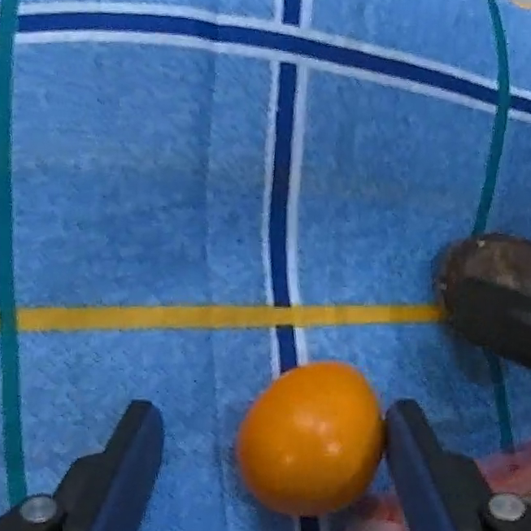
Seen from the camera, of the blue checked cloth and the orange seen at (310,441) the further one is the blue checked cloth.
